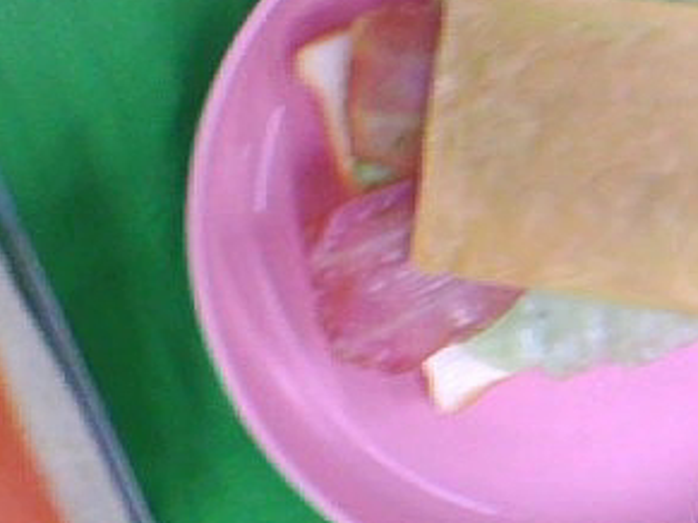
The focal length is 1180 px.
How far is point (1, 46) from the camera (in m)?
0.34
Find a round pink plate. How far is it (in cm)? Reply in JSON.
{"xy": [550, 500], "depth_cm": 33.8}
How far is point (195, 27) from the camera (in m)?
0.34
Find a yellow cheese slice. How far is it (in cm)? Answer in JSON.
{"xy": [603, 123], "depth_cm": 30.7}
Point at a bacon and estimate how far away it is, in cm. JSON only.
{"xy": [384, 313], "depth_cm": 31.5}
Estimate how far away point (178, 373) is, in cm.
34.5
